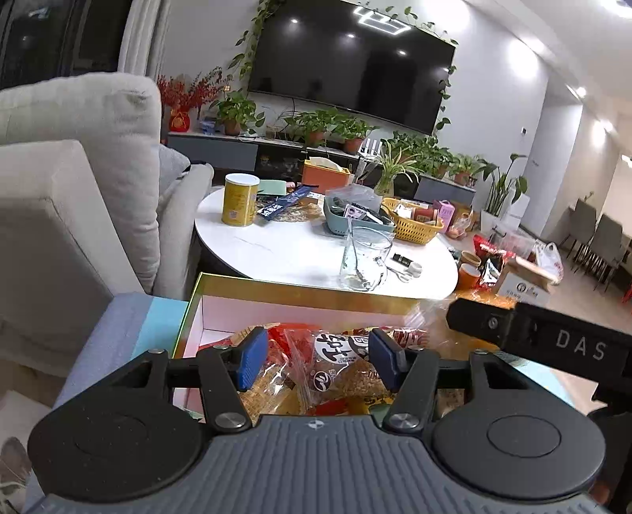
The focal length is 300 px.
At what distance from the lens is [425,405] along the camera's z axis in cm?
6.6

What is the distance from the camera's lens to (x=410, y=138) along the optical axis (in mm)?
2229

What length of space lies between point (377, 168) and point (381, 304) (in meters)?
0.890

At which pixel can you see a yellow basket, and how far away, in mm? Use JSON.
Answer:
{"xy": [415, 225], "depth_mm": 817}

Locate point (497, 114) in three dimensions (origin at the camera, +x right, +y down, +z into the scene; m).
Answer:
(1.840, -1.526, 2.299)

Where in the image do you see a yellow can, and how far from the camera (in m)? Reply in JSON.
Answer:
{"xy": [240, 200], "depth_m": 0.679}

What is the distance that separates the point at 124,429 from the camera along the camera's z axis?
0.048 meters

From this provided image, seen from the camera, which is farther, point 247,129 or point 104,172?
point 247,129

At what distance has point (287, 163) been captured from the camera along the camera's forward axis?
2089mm

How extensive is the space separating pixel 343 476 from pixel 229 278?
0.225 meters

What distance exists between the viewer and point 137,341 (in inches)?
9.52

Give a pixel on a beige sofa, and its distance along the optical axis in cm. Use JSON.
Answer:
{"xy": [79, 190], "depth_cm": 20.6}

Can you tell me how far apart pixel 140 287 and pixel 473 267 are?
2.763 feet

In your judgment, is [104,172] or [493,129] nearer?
[104,172]

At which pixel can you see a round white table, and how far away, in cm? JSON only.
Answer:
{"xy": [300, 253], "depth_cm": 66.9}

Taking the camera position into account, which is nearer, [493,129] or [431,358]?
[431,358]

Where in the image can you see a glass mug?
(365,261)

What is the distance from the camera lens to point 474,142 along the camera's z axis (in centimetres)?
242.1

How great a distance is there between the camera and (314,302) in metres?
0.272

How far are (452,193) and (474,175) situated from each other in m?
0.385

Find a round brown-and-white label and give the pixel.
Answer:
[336,354]

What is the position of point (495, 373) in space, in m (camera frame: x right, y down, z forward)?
(0.059, 0.036, 0.080)

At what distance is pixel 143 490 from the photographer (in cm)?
3.4
